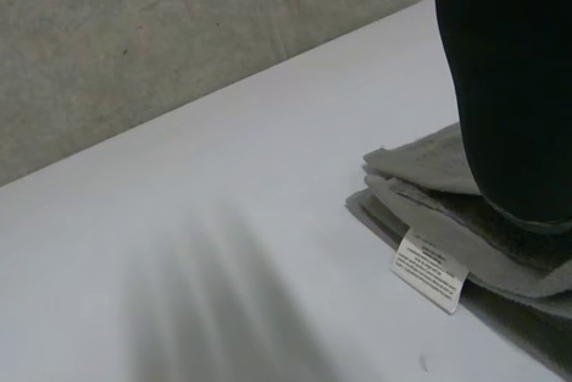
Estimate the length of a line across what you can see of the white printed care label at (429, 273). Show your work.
Actual size ≈ 2.4 cm
Edges: (419, 289), (443, 253)
Size in pixels = sqrt((443 - 419)^2 + (289 - 253)^2) = 43 px
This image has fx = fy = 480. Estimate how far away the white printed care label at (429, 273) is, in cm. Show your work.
Depth = focal length * actual size / size in pixels = 480 * 2.4 / 43 = 26.8 cm
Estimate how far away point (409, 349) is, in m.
0.225
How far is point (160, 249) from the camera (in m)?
0.385
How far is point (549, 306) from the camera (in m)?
0.208
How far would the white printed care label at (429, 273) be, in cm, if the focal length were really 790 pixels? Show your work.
Depth = focal length * actual size / size in pixels = 790 * 2.4 / 43 = 44.1 cm
